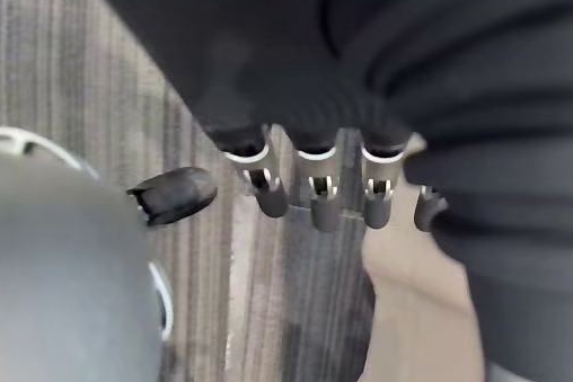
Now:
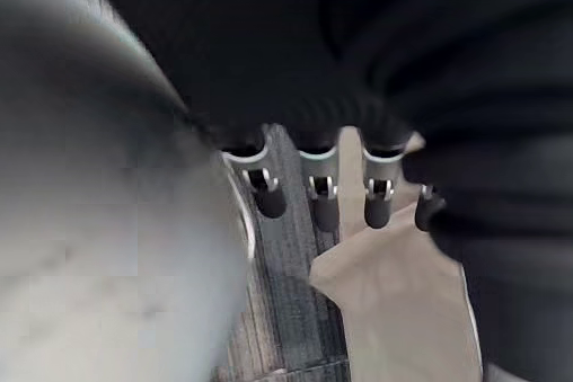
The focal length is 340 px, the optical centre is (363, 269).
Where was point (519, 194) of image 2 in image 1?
on the gripper
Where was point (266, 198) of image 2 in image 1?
on the gripper
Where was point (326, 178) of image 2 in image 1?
on the gripper
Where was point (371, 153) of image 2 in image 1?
on the gripper
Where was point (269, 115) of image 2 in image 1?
on the gripper
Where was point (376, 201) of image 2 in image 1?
on the gripper
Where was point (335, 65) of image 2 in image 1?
on the gripper
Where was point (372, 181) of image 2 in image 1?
on the gripper
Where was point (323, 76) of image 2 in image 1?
on the gripper
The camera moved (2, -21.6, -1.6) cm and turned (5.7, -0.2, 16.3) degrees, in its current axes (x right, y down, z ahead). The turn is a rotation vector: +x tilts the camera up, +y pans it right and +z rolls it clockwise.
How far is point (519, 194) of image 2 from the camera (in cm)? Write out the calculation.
Same point in image 1: it moves with the camera, so can't triangulate
Depth by eye ≈ 5.0 cm
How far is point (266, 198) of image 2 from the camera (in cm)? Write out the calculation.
Same point in image 1: it moves with the camera, so can't triangulate
Depth by eye ≈ 16.6 cm
